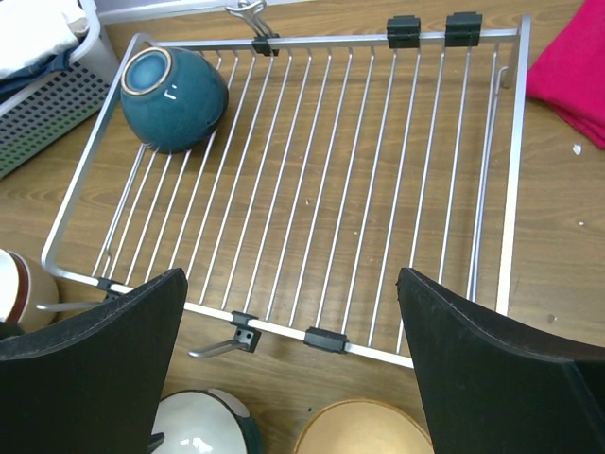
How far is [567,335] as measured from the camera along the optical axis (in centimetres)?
30.5

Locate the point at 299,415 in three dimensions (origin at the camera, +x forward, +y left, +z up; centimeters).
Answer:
(34.3, 0.5, -17.4)

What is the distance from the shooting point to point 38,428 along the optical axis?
0.07 meters

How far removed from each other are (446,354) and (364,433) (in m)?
0.23

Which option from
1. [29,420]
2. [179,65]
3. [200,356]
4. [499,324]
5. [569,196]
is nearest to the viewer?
[29,420]

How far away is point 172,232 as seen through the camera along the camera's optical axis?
44.8 cm

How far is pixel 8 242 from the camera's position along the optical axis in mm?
521

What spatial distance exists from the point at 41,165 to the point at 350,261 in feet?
1.62

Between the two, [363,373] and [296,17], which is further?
[296,17]

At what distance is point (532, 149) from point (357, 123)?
0.592 feet

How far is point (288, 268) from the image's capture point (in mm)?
392

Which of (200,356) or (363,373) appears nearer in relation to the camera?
(200,356)

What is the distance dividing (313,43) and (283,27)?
15.0 cm

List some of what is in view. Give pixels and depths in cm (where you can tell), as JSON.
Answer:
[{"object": "round teal ceramic bowl", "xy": [172, 99], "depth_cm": 37.7}, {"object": "flat silver wire dish rack", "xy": [508, 209]}]

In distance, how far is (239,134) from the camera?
46.6 cm

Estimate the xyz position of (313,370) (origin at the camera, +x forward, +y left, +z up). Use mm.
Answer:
(353, -8, -134)

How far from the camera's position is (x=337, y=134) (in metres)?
0.43

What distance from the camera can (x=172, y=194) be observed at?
465 mm
